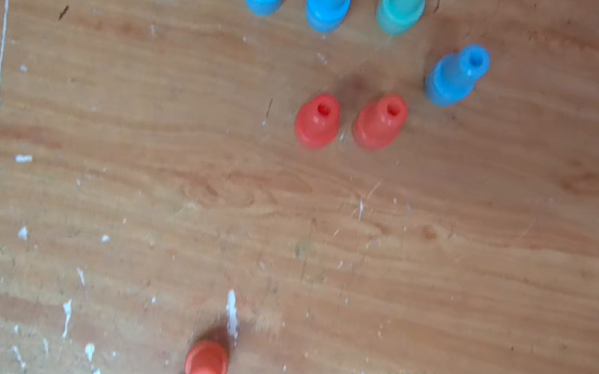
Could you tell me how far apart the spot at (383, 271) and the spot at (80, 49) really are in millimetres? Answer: Estimated: 233 mm.
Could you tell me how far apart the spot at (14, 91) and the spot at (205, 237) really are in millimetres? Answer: Estimated: 146 mm.
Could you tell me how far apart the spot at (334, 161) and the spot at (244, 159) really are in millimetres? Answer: Estimated: 58 mm.
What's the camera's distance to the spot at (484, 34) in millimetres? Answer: The spot at (484, 34) sits about 287 mm away.
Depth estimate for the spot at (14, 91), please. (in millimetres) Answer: It's roughly 241 mm from the lens.
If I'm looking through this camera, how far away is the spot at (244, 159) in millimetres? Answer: Its depth is about 256 mm.
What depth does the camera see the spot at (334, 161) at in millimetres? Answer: I'd estimate 263 mm.
